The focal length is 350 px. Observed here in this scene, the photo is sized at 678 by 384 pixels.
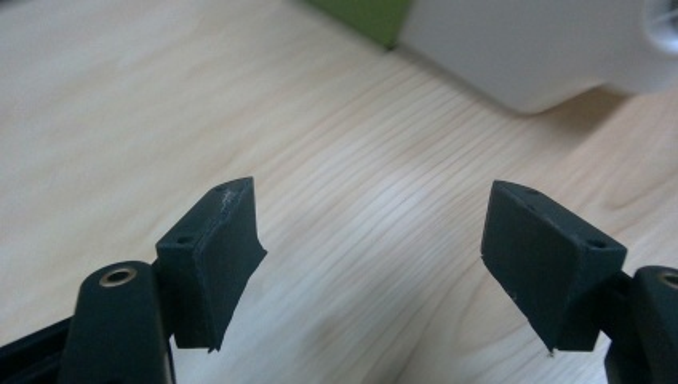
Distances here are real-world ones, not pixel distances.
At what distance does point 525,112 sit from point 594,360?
11.8 centimetres

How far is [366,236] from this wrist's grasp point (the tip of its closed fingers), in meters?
0.04

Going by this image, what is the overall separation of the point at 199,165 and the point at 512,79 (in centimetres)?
16.3

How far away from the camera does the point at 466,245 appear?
141 millimetres

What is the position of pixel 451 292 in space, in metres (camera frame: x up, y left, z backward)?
(-0.038, -0.043, -0.131)

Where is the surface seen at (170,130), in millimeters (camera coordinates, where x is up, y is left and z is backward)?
(36, 99, -203)

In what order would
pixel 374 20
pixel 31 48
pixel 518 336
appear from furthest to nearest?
pixel 31 48, pixel 374 20, pixel 518 336

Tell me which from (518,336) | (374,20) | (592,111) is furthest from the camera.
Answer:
(374,20)

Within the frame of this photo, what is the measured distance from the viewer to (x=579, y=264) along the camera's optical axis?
0.07 meters

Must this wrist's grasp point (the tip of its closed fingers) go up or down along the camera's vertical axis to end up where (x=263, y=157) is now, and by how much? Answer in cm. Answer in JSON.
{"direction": "up", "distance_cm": 2.6}

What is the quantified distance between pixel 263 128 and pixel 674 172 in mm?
194

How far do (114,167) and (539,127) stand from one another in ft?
0.74

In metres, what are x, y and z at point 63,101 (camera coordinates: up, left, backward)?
(0.061, 0.186, -0.232)

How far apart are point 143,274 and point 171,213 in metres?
0.11

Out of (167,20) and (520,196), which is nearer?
(520,196)

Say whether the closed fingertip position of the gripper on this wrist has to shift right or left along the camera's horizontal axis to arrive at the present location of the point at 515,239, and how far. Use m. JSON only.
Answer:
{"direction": "right", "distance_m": 0.035}

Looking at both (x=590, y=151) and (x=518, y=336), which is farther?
(x=590, y=151)

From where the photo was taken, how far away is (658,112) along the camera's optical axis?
16.8cm

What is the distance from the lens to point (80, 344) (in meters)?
0.05

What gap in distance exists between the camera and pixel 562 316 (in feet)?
0.24

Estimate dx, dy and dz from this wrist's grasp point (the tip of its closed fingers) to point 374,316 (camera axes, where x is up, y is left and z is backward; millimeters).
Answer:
(-39, -4, -16)

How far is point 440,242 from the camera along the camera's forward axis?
0.14 m

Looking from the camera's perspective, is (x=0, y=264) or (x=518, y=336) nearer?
(x=518, y=336)

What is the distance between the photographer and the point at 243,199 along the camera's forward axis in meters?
0.09

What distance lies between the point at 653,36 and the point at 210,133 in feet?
0.64

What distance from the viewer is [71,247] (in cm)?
16.4

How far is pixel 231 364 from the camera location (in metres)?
0.13
